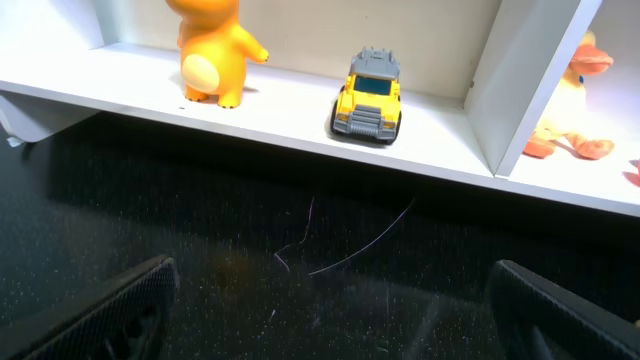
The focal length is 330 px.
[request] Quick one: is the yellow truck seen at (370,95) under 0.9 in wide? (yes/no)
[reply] no
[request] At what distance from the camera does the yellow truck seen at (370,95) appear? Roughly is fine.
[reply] Close to 29 cm.
